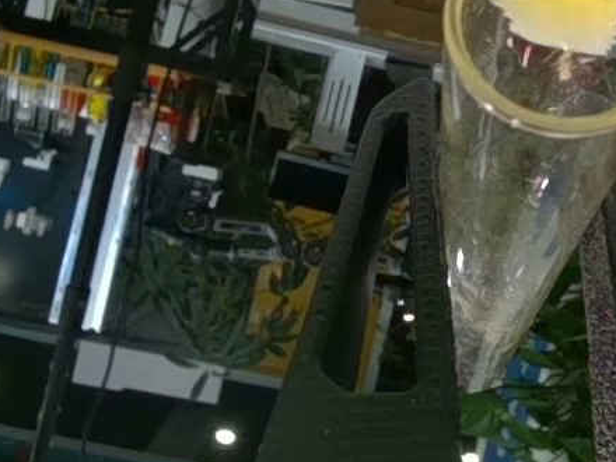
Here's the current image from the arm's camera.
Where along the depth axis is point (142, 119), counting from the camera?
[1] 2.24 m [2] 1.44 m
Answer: 1
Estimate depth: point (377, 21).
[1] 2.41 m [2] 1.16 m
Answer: 1
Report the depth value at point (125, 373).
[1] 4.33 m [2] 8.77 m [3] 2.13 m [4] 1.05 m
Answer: 1
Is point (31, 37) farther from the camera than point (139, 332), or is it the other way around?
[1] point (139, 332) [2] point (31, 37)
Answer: 1
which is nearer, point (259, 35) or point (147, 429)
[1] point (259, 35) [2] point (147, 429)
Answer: 1
